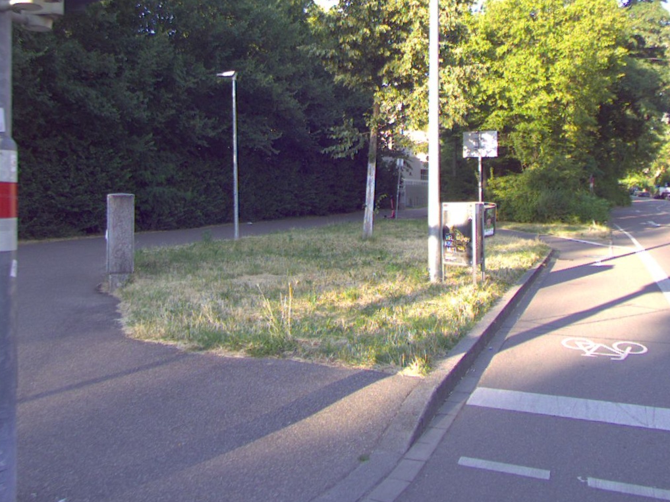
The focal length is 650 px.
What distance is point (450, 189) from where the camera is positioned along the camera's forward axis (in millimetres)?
39276

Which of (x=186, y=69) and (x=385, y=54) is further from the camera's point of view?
(x=186, y=69)

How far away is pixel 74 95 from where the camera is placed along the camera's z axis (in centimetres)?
1745

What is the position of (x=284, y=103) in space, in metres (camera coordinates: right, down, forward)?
(-1.93, -5.41, 24.49)

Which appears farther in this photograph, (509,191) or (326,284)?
(509,191)

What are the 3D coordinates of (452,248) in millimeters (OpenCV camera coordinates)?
(1729, -55, 10020)

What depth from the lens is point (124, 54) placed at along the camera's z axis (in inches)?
761

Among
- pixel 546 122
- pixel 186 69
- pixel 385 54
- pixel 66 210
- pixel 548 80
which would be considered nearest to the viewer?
pixel 385 54

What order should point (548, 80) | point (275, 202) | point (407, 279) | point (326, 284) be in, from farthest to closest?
point (548, 80) > point (275, 202) > point (407, 279) > point (326, 284)

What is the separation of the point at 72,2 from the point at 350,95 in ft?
101

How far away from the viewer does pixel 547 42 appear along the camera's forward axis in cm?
3084

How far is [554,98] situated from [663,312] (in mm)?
27559

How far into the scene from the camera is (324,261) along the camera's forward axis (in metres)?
11.3

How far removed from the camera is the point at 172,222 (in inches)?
889

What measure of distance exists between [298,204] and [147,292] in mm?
24409

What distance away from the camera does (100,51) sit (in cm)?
2040

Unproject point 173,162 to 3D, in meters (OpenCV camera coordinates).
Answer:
(-5.65, -2.98, 22.25)

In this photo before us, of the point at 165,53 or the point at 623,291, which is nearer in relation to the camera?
the point at 623,291

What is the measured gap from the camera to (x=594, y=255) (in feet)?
54.3

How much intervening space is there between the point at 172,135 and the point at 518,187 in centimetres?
1635

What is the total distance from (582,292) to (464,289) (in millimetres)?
2297

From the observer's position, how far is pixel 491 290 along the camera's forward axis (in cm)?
932

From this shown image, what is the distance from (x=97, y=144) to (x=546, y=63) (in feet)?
73.6
